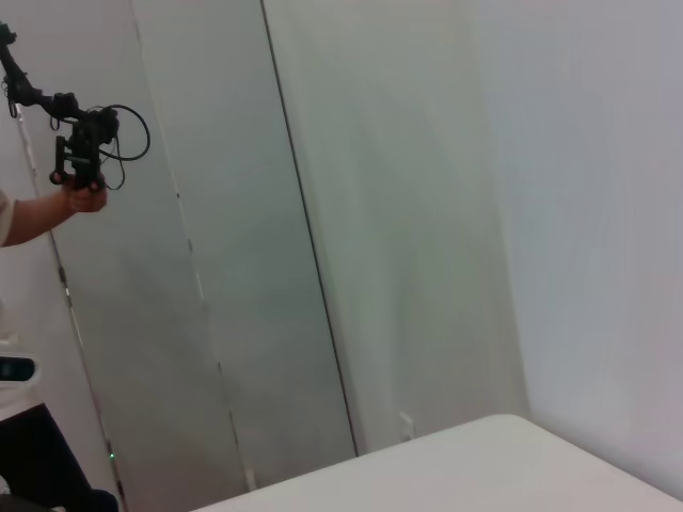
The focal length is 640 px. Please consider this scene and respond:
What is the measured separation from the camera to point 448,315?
110.6 cm

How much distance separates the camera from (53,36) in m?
1.502

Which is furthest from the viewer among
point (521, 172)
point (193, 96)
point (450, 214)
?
point (193, 96)

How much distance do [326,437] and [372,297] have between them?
76.8cm

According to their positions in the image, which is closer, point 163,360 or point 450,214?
point 450,214

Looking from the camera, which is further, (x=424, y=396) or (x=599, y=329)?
(x=424, y=396)

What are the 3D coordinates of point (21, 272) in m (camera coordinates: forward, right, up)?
(1.842, -0.923, -0.041)

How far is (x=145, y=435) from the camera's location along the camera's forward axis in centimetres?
196.8

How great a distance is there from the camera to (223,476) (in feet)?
6.613

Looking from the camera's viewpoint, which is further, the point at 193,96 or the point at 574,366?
the point at 193,96

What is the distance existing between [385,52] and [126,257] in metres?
1.124

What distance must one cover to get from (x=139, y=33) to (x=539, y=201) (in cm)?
124.0

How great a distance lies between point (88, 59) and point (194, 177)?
1.402 feet

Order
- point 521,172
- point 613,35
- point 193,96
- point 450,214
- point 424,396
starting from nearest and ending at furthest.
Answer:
point 613,35 → point 521,172 → point 450,214 → point 424,396 → point 193,96

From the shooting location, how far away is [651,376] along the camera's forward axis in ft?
2.015

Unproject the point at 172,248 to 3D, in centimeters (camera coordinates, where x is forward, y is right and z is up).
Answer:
(189.3, -51.5, 2.9)

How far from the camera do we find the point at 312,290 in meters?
1.950

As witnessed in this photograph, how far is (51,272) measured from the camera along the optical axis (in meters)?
1.865

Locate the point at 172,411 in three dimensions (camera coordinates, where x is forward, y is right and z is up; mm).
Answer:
(1968, -534, -464)

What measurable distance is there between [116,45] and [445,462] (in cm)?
127.6

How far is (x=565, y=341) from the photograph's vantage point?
73.5 centimetres

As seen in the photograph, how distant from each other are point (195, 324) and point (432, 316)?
3.237 feet

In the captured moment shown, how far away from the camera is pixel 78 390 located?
1.913 meters
